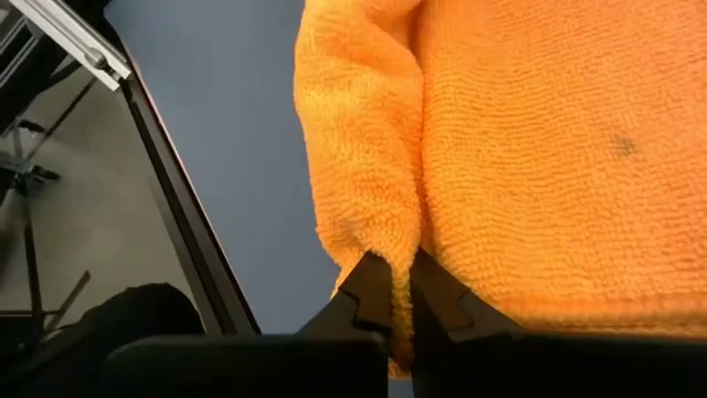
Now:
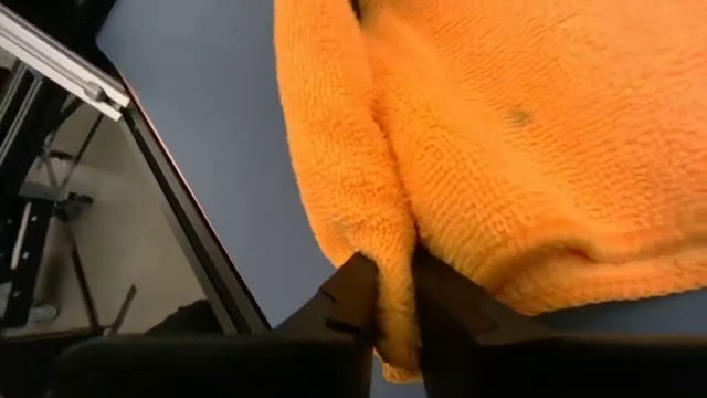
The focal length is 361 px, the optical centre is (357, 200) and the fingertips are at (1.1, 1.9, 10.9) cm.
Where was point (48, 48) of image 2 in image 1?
[55, 7]
